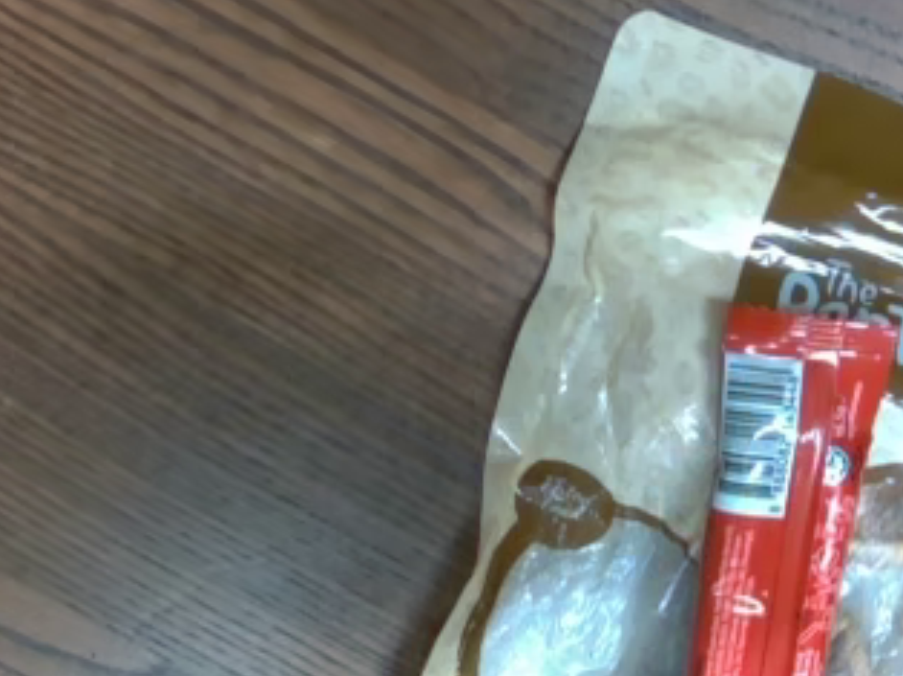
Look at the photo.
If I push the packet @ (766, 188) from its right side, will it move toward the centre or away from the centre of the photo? toward the centre
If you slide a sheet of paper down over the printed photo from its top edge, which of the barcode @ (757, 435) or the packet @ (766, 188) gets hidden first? the packet
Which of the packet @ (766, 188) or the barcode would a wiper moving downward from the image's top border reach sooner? the packet
